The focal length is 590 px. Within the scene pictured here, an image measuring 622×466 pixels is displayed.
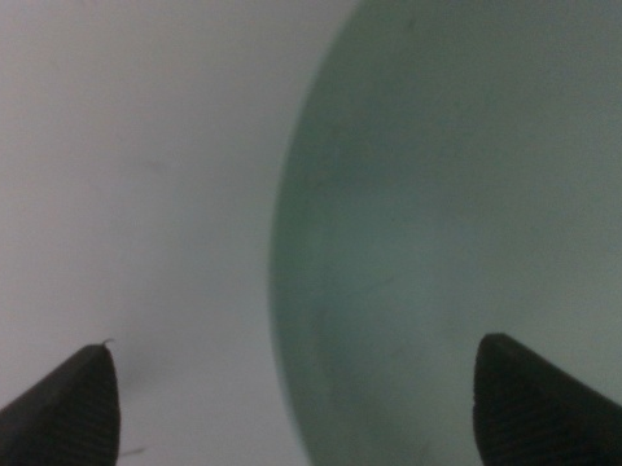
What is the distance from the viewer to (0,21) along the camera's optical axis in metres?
0.129

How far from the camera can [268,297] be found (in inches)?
5.40

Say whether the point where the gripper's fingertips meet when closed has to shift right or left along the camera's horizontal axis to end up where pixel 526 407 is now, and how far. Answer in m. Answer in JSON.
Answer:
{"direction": "right", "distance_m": 0.037}

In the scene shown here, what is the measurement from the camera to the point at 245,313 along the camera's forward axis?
0.446 ft

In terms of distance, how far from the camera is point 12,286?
128mm

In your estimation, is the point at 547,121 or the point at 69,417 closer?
the point at 69,417

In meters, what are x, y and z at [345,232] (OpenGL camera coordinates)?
(0.008, 0.000, -0.141)

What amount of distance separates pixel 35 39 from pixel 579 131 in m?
0.132

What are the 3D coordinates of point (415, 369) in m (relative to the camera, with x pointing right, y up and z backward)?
(0.025, -0.033, -0.142)

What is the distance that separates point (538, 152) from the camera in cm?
14.9

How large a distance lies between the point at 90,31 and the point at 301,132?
0.175 feet

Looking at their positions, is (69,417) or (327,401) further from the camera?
(327,401)

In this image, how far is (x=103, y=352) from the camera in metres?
0.110

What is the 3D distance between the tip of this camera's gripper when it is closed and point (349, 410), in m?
0.029

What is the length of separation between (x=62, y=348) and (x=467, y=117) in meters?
0.110

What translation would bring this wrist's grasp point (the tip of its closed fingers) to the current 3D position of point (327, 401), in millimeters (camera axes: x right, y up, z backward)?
(6, -11, -22)

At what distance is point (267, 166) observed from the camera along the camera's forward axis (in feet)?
0.453

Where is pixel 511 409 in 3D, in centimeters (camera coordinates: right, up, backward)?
(3.4, -3.1, -10.3)

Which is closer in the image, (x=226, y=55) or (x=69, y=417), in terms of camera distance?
(x=69, y=417)

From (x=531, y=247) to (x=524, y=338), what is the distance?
0.88 inches

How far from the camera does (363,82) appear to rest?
0.467 ft

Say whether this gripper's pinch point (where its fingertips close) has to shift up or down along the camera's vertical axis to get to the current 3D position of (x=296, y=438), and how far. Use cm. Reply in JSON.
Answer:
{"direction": "down", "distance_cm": 1.9}

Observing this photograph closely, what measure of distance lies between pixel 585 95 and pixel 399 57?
1.90 inches

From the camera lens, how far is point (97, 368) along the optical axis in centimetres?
10.4

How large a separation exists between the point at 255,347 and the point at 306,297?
1.7cm
